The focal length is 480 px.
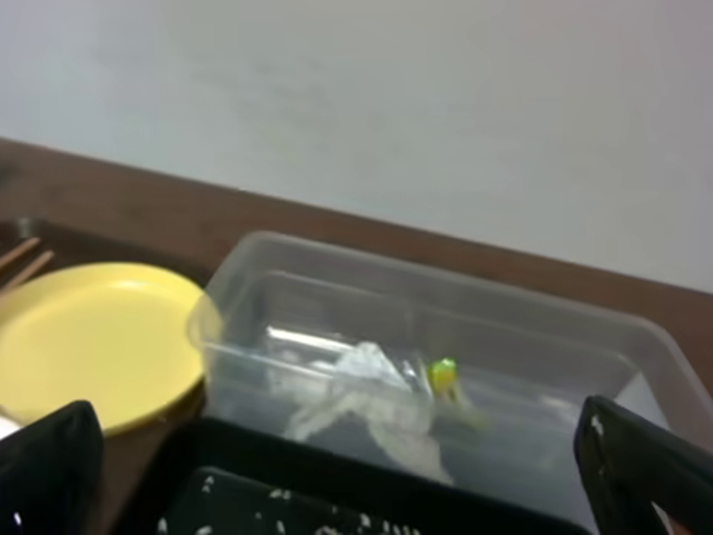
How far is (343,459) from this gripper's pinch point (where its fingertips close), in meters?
0.21

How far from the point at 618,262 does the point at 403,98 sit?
1.094 feet

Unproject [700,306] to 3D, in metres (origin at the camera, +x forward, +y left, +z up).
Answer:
(0.590, -0.405, -0.047)

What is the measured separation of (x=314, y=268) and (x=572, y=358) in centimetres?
21.3

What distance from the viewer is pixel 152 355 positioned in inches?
14.78

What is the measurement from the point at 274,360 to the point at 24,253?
34.0 cm

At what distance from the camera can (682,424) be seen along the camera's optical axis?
0.31m

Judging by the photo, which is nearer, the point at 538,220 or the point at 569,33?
the point at 569,33

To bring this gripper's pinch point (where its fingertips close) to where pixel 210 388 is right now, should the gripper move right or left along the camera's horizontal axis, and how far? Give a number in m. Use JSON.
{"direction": "left", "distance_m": 0.086}

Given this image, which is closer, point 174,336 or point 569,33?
point 174,336

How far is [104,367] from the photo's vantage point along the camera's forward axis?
359 millimetres

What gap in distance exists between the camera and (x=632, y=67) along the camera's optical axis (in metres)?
0.49

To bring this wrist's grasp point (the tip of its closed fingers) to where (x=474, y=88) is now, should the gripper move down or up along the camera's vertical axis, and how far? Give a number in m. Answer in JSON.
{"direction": "up", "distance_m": 0.229}

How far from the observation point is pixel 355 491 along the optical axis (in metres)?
0.30

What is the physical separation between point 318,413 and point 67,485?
210 mm

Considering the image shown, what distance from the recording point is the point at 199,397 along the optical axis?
34.7cm

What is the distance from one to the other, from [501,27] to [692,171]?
0.861 feet

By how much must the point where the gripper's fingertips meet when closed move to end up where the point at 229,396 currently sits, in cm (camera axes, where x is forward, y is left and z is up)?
(19.8, 7.3, -4.5)

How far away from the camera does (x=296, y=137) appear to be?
1.940 feet

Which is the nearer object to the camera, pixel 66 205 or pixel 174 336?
pixel 174 336

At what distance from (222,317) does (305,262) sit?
8.7 cm

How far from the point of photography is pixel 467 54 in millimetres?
512

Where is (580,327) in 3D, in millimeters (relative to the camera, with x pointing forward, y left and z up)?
(370, -167, -45)

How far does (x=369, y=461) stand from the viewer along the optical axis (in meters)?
0.30

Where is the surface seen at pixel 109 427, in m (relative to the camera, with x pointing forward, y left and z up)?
(0.307, 0.163, -0.105)

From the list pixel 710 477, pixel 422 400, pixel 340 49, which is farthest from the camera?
pixel 340 49

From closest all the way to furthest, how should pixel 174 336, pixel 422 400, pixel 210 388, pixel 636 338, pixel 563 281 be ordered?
pixel 422 400, pixel 210 388, pixel 636 338, pixel 174 336, pixel 563 281
